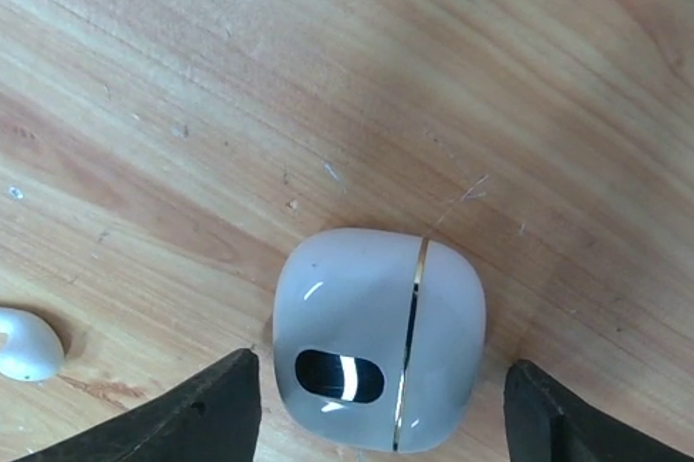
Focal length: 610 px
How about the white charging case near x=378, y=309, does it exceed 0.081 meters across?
nope

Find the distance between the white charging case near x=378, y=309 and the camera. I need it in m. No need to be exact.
0.12

